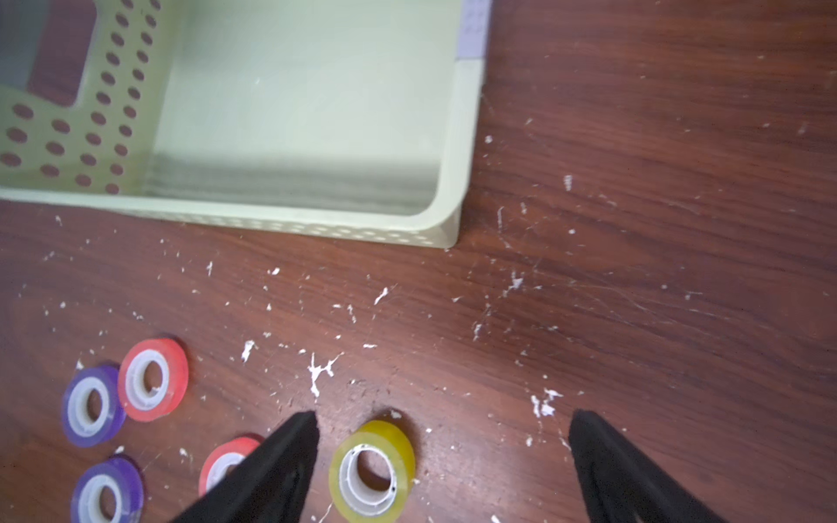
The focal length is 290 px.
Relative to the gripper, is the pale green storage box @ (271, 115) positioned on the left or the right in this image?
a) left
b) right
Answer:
a)
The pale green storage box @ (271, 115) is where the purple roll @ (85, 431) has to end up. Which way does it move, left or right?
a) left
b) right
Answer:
b)
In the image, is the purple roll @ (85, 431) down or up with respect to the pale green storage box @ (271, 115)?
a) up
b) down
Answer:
b)
